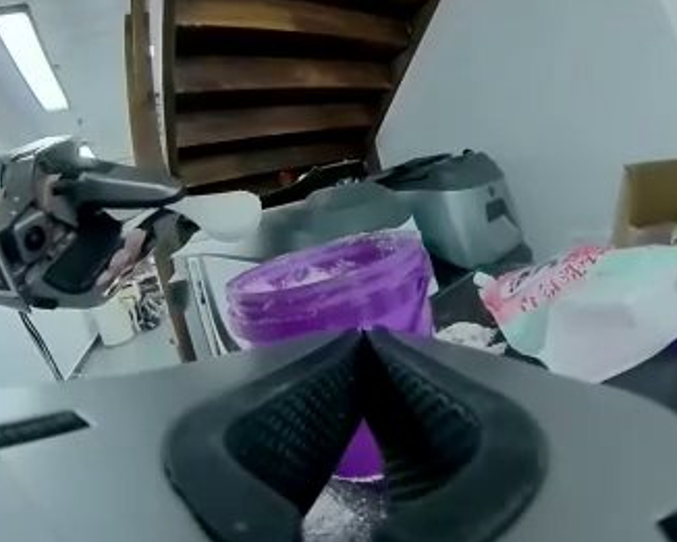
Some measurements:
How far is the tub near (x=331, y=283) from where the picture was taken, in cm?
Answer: 19.5
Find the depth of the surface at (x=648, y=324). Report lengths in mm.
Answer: 202
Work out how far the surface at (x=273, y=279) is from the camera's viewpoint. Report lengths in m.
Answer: 0.313
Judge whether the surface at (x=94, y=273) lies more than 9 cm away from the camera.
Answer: yes
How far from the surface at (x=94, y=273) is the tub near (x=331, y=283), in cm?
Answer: 16.9
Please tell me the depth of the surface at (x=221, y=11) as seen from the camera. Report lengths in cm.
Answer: 85.4
